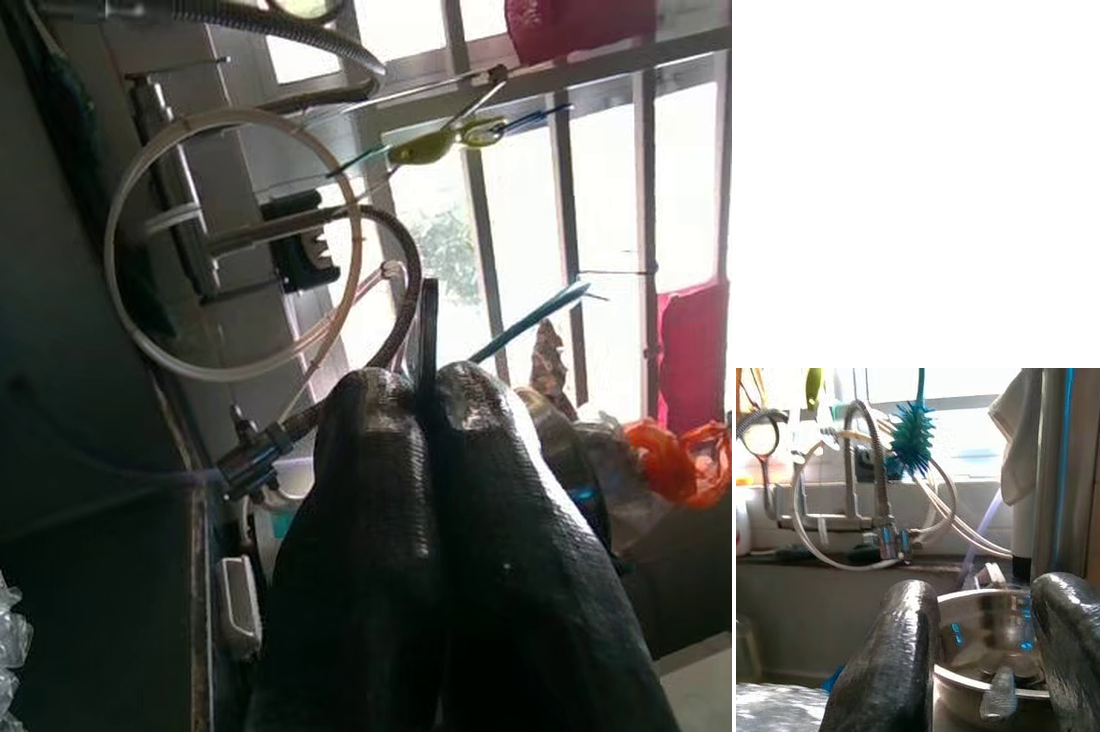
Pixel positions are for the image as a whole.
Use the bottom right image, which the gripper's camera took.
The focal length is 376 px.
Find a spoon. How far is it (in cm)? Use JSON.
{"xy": [1000, 692], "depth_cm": 16.5}
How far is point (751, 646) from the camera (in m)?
0.704
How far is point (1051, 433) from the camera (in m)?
0.356
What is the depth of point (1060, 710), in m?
0.084
